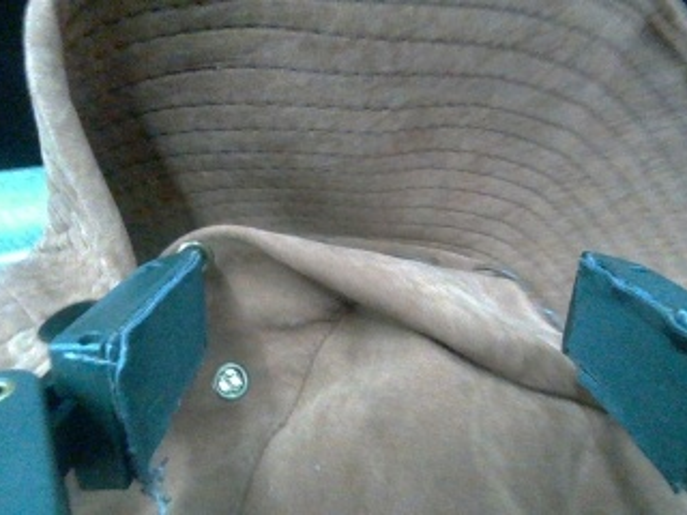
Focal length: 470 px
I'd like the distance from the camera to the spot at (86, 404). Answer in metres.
0.066 m
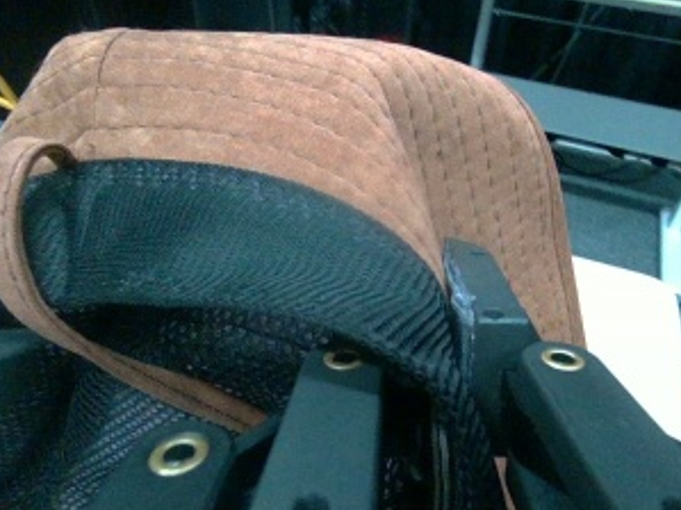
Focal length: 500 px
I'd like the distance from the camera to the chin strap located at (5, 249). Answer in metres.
0.082 m
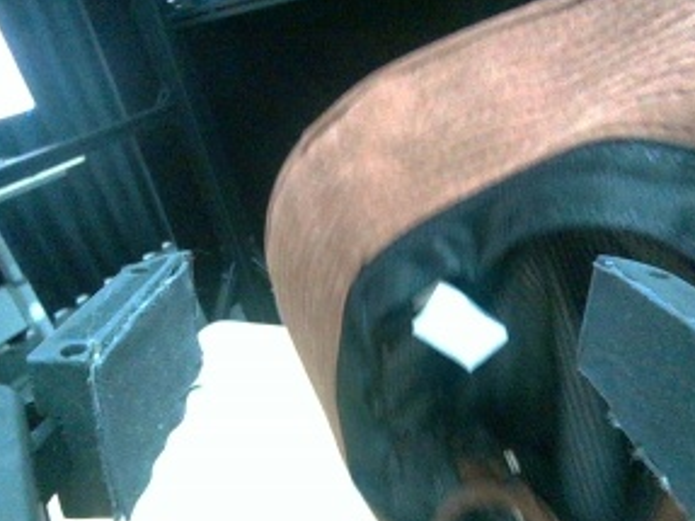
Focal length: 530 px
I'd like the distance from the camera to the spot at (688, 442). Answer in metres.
0.076 m
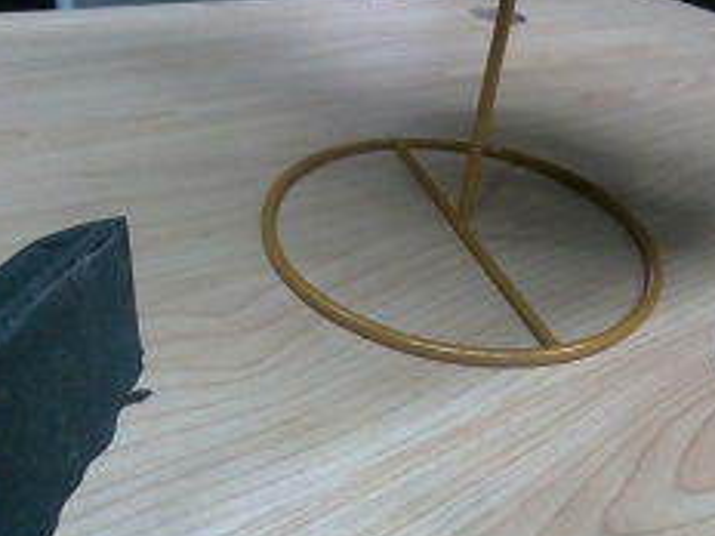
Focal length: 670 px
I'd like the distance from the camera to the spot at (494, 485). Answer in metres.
0.177 m
